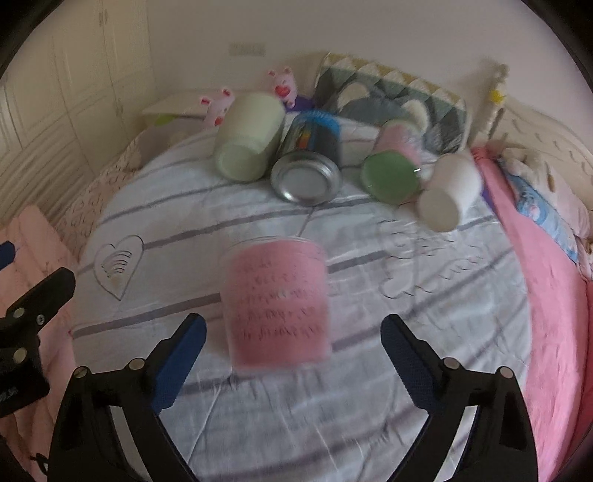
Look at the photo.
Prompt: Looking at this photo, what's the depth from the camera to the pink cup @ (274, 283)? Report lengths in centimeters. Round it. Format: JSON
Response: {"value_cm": 11}

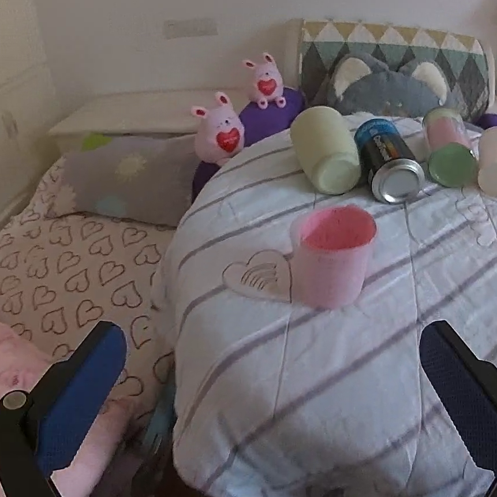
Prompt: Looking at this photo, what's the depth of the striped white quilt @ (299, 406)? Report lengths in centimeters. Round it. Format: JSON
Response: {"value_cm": 23}

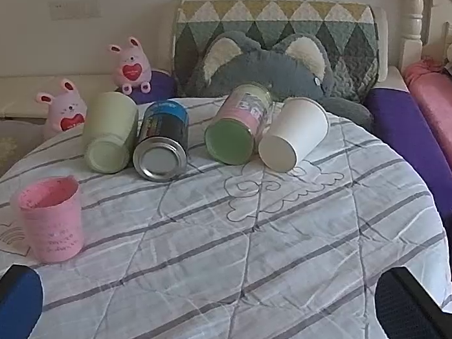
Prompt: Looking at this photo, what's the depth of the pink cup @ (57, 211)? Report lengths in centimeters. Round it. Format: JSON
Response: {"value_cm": 34}

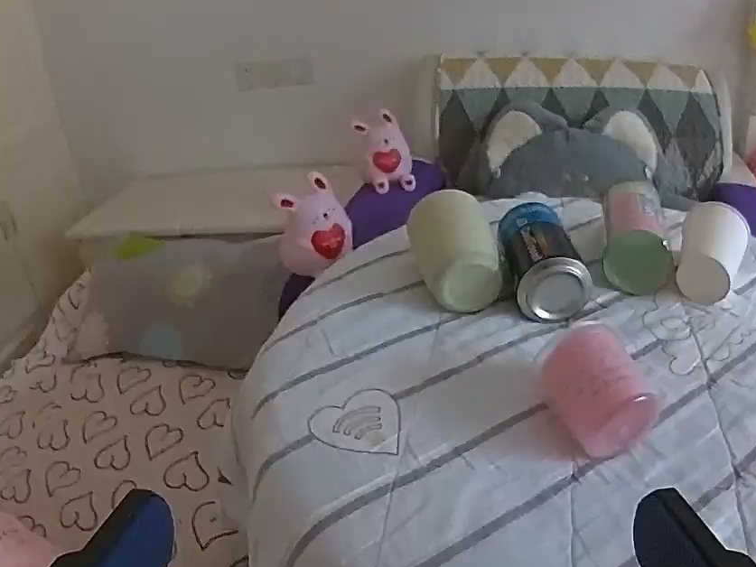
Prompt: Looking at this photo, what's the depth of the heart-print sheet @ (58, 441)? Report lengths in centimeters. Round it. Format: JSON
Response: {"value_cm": 101}

